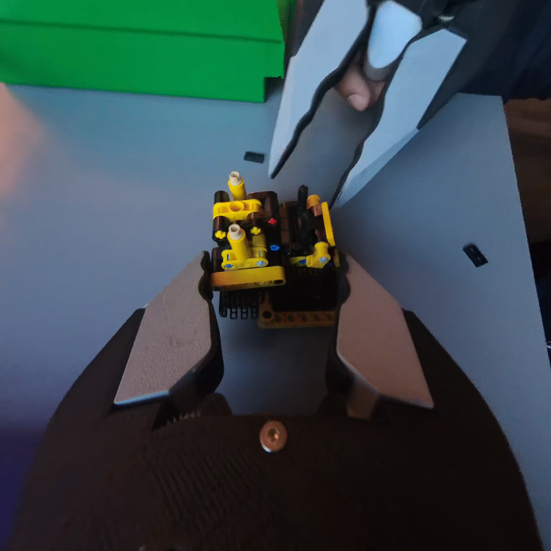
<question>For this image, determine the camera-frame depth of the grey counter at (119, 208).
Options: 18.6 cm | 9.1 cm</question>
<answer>18.6 cm</answer>
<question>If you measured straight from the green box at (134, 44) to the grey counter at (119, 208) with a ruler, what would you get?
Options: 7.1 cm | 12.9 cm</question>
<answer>12.9 cm</answer>
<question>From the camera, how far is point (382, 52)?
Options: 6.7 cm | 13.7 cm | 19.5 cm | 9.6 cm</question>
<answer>13.7 cm</answer>
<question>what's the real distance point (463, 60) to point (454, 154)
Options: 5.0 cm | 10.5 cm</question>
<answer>10.5 cm</answer>
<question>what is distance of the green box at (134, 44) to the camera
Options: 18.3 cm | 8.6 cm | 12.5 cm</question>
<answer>18.3 cm</answer>
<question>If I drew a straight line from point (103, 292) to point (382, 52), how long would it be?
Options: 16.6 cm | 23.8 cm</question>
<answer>23.8 cm</answer>
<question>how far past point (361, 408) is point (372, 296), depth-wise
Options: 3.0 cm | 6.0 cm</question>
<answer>3.0 cm</answer>
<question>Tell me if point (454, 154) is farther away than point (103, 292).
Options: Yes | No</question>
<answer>Yes</answer>
